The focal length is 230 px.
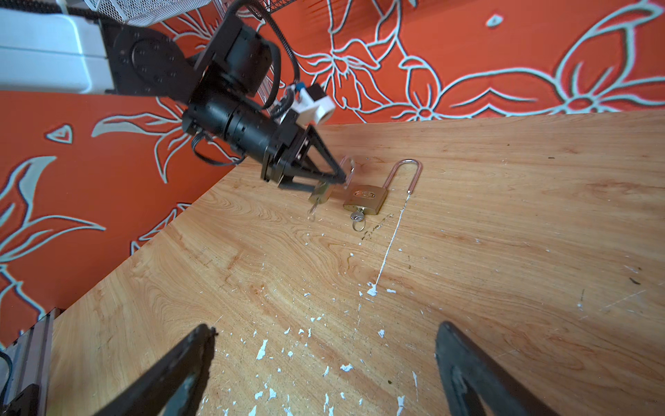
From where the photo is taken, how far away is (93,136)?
1.692 ft

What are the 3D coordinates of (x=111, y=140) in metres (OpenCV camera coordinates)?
(-0.492, -0.129, 0.538)

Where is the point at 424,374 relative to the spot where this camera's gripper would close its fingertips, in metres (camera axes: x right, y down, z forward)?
(0.085, 0.087, 0.102)

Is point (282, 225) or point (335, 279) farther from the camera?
point (282, 225)

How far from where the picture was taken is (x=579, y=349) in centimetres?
17.4

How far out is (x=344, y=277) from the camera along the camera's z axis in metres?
0.293

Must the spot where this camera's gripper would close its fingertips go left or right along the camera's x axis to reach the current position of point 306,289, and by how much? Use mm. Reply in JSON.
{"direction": "left", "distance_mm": 22}

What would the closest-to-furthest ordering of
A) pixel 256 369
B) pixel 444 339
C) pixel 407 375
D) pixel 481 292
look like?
pixel 444 339 → pixel 407 375 → pixel 481 292 → pixel 256 369

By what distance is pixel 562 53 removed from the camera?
0.334 meters

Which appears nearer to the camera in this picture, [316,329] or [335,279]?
[316,329]

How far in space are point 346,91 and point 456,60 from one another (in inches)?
10.28

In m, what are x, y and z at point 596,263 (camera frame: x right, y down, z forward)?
(0.241, 0.052, 0.206)

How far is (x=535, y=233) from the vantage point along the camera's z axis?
24.3 cm

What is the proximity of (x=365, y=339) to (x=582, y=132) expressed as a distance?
382 millimetres

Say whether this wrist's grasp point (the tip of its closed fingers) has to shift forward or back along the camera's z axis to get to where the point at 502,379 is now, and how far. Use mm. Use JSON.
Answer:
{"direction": "back", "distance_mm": 30}

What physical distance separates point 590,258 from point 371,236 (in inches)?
8.18

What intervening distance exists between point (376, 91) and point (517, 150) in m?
0.317

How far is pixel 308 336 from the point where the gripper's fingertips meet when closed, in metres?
0.186

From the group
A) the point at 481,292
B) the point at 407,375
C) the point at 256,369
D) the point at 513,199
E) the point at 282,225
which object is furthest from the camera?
the point at 282,225

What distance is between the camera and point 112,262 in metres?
0.575

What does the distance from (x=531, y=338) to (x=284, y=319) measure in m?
0.237

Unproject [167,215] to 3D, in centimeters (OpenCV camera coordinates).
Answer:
(-43.3, 3.7, 64.4)

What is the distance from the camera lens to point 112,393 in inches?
11.77

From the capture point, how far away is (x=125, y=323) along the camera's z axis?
0.388 m

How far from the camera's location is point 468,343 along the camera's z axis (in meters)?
0.077

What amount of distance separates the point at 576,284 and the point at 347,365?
21.3cm

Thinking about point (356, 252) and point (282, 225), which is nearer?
point (356, 252)
